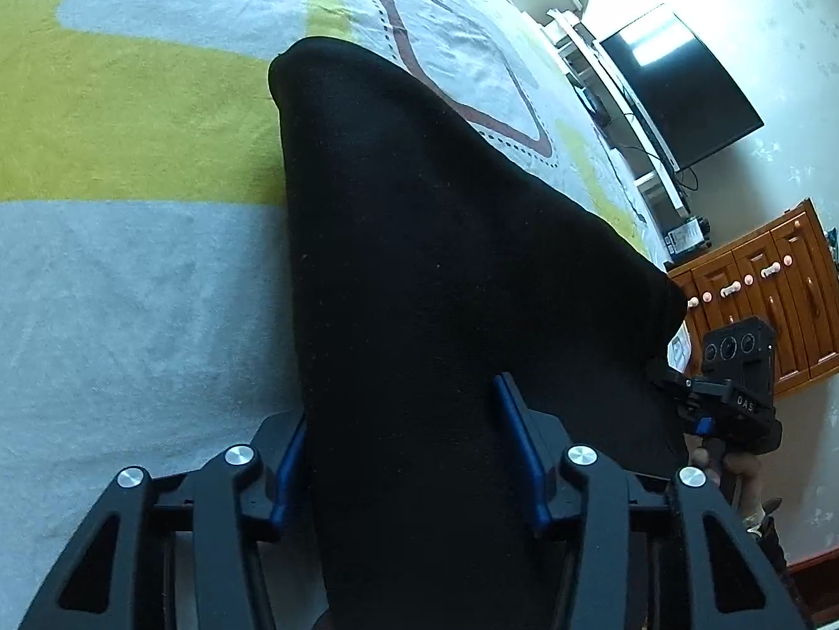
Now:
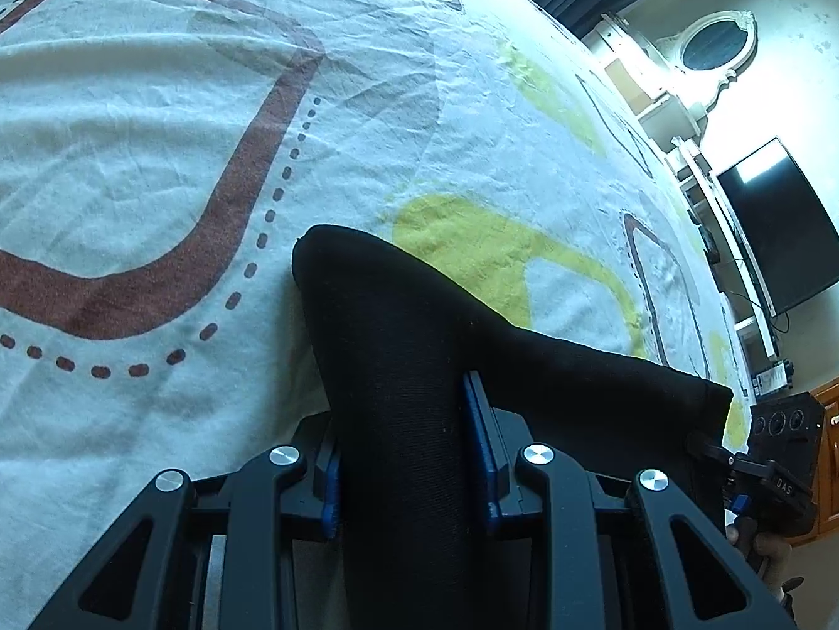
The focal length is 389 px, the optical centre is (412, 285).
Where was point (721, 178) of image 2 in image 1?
[605, 44]
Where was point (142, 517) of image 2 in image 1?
on the gripper
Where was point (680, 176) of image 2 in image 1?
[558, 44]
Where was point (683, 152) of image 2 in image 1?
[561, 23]
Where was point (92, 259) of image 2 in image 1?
out of view
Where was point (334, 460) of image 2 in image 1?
on the gripper
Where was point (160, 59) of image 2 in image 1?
out of view
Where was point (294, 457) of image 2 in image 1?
on the gripper
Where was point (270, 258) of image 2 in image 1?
out of view
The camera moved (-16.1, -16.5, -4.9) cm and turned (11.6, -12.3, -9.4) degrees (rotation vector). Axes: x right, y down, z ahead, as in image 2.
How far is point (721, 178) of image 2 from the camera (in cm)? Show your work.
Same point in image 1: (605, 44)
Lens distortion: too large to triangulate
Estimated depth: about 154.2 cm
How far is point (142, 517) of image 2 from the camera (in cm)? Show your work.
Same point in image 1: it moves with the camera, so can't triangulate
Estimated depth: about 4.8 cm
